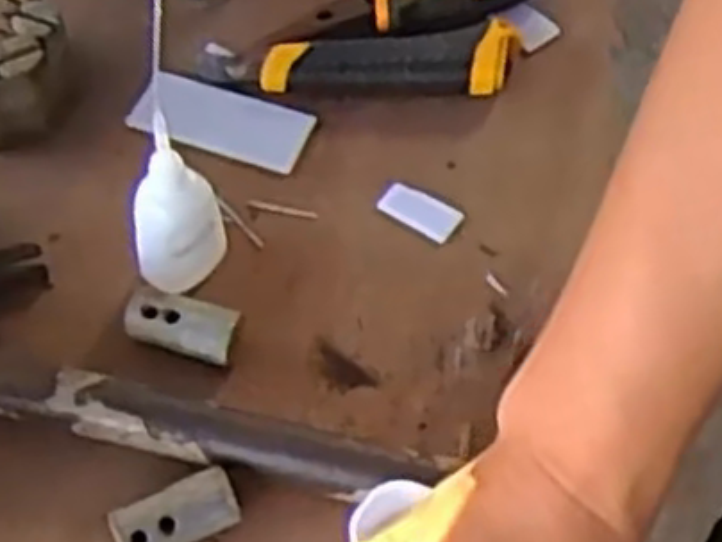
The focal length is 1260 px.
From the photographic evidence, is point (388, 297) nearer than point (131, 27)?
Yes

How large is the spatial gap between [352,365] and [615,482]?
0.213 metres

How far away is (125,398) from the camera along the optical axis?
1.767 feet

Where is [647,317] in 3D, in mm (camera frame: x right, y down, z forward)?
(83, 13, 367)

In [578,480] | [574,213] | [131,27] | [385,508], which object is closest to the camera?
[578,480]

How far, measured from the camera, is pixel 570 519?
0.378 metres

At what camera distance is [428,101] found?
65.6cm

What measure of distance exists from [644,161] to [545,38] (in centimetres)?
32.9

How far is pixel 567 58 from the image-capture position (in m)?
0.688

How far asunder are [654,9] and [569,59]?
1254 millimetres

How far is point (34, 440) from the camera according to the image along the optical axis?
54.4cm

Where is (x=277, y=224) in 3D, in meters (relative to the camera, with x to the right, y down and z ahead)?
(-0.041, -0.023, 0.614)

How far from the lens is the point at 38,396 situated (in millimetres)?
537

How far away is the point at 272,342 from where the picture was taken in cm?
57.2

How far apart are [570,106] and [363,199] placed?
12.8 cm

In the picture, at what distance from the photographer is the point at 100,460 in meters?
0.538

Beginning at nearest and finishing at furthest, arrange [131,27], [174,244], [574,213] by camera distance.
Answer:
[174,244], [574,213], [131,27]

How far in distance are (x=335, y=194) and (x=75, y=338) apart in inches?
5.75

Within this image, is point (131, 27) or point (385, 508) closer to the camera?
point (385, 508)

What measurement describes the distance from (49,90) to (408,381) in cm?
22.9

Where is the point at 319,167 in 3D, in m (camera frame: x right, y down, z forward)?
(-0.021, -0.052, 0.633)

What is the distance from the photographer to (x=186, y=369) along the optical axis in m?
0.563

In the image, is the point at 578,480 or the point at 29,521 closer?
the point at 578,480
